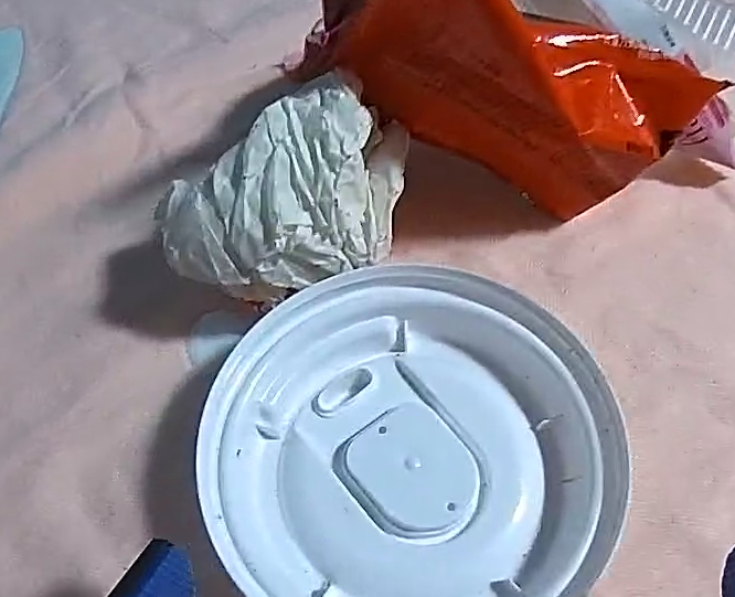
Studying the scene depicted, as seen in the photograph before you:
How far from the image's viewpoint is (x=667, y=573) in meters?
0.14

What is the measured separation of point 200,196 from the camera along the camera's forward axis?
0.500 ft

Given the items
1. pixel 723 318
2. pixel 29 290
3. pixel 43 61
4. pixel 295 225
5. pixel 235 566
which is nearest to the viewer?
pixel 235 566

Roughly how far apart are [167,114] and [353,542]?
0.17 metres

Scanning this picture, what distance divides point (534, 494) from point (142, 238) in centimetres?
13.8

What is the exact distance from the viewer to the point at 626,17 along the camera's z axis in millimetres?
167

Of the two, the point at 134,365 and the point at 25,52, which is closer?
the point at 134,365

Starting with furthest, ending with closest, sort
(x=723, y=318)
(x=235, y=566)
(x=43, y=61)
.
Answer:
(x=43, y=61) → (x=723, y=318) → (x=235, y=566)

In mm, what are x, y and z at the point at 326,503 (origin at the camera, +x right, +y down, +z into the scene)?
(-10, 46, 149)

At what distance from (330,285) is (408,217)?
0.05m

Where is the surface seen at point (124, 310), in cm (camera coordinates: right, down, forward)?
(-7.1, 0.3, 19.0)

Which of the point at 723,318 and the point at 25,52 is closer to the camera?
the point at 723,318

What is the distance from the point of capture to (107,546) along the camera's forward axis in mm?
153

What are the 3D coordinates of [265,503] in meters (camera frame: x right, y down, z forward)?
(-0.023, 0.045, 0.144)

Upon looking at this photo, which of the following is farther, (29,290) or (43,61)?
(43,61)

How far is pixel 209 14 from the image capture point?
0.27 m

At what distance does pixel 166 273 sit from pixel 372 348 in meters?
0.07

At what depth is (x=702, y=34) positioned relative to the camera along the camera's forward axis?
0.836 feet

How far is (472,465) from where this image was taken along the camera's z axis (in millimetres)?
150

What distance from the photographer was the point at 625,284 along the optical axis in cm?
18.5

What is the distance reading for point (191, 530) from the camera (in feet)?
0.51

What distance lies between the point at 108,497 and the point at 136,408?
0.98 inches

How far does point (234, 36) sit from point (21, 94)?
0.313 feet
